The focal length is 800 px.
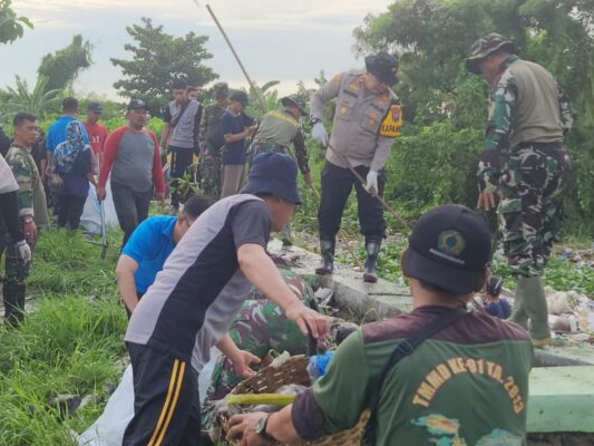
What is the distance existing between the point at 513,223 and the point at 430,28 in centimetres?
899

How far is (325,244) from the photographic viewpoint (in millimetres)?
6548

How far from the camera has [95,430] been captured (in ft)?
12.5

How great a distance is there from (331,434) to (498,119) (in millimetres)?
2968

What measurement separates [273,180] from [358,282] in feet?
11.7

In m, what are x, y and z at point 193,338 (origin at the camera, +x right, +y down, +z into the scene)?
(-0.37, 0.41, 2.88)

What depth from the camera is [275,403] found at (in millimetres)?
2492

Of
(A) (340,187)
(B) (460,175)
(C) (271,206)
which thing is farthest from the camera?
(B) (460,175)

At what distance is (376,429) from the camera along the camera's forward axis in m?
2.02

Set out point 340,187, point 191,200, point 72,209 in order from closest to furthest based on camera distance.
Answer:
point 191,200 < point 340,187 < point 72,209

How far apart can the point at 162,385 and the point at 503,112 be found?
2.77m

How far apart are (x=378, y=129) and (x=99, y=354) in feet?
8.83

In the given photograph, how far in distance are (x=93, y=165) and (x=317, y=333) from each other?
7369 mm

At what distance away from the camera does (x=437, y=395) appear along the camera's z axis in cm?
187

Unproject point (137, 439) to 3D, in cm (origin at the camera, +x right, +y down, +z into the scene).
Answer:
(-55, 75, 278)

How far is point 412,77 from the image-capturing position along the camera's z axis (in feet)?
44.9

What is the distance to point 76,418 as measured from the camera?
4302 millimetres

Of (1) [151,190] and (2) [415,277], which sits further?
(1) [151,190]

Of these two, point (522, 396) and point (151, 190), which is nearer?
point (522, 396)

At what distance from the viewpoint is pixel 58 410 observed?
14.6ft

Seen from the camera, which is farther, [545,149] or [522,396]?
[545,149]

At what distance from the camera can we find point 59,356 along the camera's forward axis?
541cm

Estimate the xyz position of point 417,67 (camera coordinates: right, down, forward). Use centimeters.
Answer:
(204, -264, 1364)
